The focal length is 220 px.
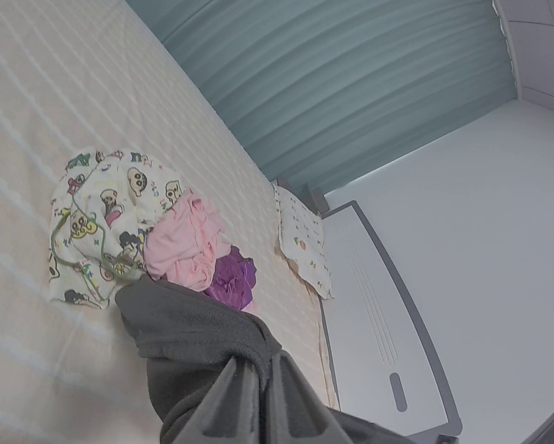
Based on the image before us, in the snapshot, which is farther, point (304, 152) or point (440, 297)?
point (304, 152)

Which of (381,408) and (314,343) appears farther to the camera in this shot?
(314,343)

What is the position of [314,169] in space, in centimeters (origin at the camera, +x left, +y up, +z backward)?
(-31.0, 43.9, -180.8)

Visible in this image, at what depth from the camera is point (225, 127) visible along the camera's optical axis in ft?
4.00

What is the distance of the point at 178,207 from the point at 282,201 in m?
0.97

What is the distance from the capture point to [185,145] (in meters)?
0.67

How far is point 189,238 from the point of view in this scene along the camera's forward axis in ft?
1.16

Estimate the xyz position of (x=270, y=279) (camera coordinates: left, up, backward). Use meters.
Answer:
(0.021, -0.203, -0.765)

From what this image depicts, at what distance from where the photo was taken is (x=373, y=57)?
1.28 metres

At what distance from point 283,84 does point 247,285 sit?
1.43 meters

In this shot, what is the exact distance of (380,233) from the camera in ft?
4.17

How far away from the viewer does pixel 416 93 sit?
141.4cm

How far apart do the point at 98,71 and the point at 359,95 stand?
1.57 metres

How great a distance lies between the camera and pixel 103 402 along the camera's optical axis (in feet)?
0.54

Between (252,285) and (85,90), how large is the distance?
633 mm

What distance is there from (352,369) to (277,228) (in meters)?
0.74

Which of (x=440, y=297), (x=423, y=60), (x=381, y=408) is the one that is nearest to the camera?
(x=381, y=408)

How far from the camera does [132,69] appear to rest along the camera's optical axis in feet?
1.85

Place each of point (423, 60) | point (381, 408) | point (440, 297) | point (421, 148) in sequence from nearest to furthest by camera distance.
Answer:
point (381, 408), point (440, 297), point (423, 60), point (421, 148)

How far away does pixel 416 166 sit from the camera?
1532 mm

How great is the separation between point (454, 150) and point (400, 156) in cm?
44.5

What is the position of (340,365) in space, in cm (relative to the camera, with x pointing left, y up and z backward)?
(-28.4, -61.3, -82.4)

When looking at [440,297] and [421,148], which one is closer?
[440,297]
